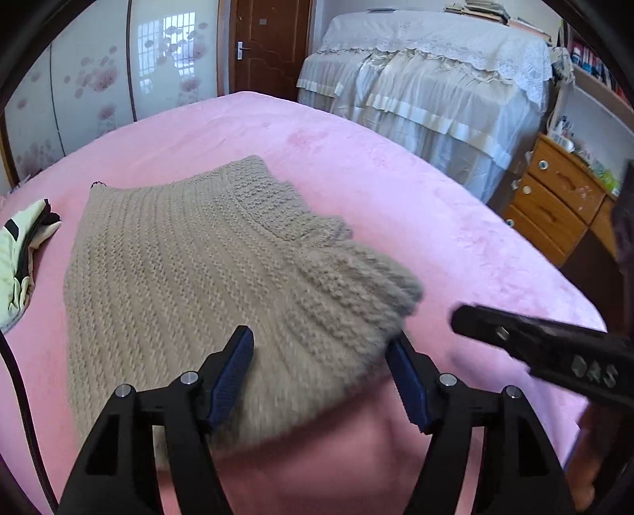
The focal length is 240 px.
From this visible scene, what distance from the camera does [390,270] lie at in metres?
0.114

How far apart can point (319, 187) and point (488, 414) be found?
314mm

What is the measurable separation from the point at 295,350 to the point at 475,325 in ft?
0.300

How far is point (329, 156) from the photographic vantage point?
0.399 m

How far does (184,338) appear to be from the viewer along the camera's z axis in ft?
0.418

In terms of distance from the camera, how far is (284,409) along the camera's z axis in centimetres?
9.6

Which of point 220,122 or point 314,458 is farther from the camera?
point 220,122

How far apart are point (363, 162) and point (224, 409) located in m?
0.410

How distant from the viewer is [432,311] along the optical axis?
200 millimetres

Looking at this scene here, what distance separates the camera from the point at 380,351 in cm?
10.4

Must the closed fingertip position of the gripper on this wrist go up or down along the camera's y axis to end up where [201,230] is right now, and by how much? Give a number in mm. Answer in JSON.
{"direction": "up", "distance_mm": 67}

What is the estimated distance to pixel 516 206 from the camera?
0.698m

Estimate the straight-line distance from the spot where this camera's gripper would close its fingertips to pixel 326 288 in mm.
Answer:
27

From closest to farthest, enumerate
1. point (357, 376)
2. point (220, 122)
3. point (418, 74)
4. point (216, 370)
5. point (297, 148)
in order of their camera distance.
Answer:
point (216, 370) → point (357, 376) → point (297, 148) → point (220, 122) → point (418, 74)

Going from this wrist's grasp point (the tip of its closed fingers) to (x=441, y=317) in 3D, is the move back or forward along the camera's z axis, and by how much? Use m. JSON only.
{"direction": "forward", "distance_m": 0.066}

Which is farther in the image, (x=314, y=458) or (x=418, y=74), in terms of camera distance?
(x=418, y=74)

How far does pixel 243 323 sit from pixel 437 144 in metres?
1.029

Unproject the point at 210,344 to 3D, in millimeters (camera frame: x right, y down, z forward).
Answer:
(-62, 45, 129)

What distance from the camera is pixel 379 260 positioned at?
4.68 inches

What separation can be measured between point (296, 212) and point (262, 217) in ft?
0.094

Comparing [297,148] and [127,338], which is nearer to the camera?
[127,338]

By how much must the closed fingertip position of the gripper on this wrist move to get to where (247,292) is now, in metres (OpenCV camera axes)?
(-0.044, -0.019, 0.022)

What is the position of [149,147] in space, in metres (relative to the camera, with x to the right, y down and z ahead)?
(-0.455, -0.332, 0.488)

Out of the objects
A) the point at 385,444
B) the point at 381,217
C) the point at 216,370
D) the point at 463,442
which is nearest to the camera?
the point at 463,442

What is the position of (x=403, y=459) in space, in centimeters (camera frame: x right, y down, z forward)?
(5.7, 12.4, 11.4)

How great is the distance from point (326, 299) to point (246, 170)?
197 mm

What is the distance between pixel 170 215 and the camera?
0.198 metres
